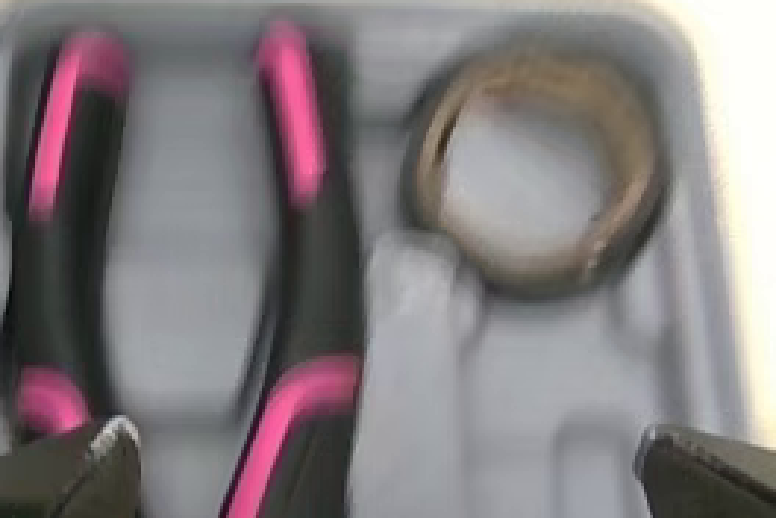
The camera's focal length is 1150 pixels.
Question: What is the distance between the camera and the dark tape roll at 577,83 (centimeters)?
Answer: approximately 19.2 cm

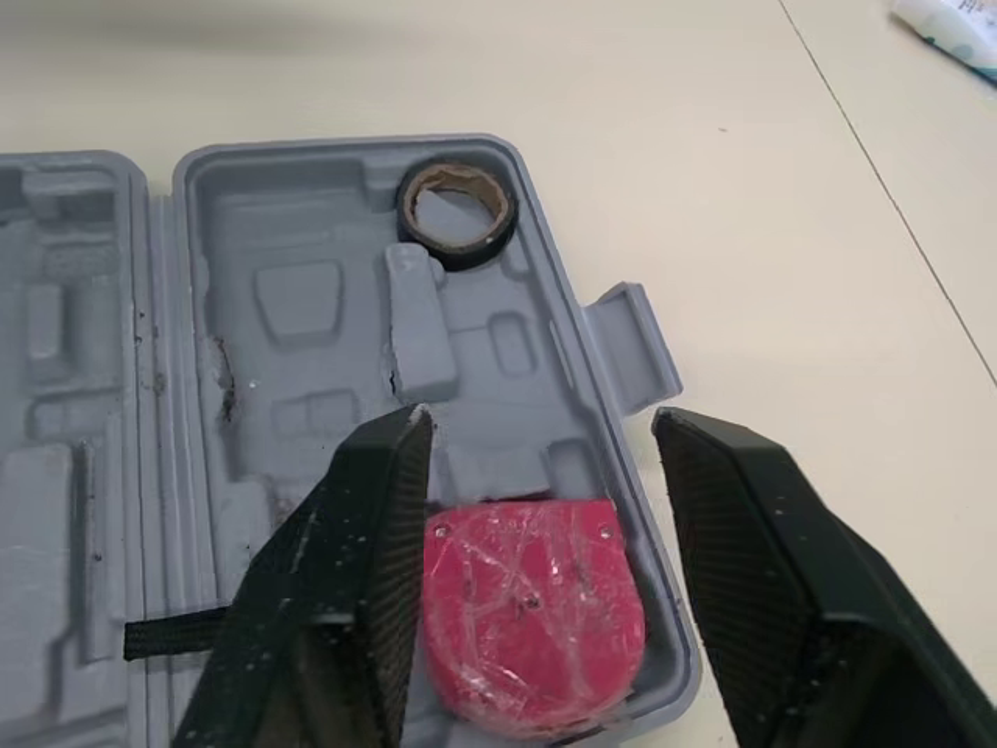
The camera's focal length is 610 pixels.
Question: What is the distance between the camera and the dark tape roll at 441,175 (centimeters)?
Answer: approximately 22.2 cm

